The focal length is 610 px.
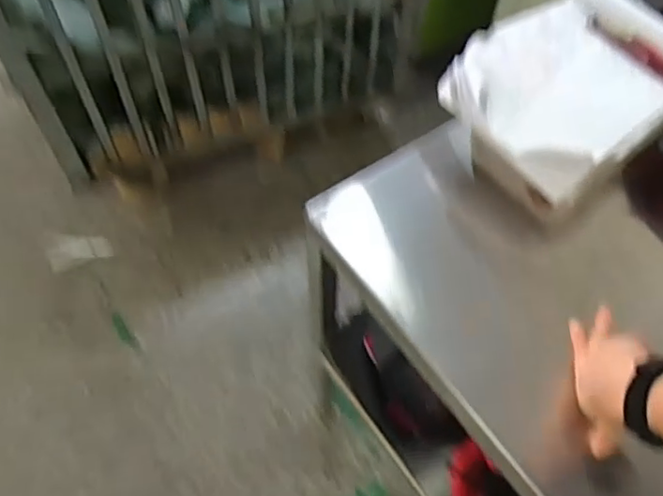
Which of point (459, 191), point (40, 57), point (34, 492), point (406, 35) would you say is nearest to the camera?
point (459, 191)

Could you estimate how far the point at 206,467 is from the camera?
50.80 inches

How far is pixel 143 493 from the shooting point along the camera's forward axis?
1265mm

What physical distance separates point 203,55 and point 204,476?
0.826m

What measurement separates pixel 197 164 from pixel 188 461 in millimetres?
686

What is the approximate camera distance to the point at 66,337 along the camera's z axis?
4.671 ft

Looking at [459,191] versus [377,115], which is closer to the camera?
[459,191]

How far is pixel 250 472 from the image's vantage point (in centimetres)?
128.9

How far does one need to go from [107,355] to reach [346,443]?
53.9cm

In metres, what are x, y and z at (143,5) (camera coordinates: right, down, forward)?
(-0.324, -0.431, 1.074)

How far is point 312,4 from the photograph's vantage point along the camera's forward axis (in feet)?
3.909

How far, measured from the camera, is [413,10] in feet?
4.536

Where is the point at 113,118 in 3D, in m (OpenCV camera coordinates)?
(-0.429, -0.266, 1.260)

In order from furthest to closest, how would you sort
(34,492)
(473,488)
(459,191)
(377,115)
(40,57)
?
1. (377,115)
2. (34,492)
3. (40,57)
4. (473,488)
5. (459,191)

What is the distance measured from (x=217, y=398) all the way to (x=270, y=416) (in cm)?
11.9

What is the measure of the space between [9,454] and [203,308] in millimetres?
437

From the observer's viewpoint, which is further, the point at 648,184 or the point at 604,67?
the point at 648,184

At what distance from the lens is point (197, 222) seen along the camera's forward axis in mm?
1537

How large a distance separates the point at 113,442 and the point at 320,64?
88.2 cm

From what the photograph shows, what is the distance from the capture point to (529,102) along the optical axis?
636 mm

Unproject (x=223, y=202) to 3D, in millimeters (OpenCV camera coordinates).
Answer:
(-257, -120, 1546)

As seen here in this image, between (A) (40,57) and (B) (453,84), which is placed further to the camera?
(A) (40,57)

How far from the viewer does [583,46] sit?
67.0 cm
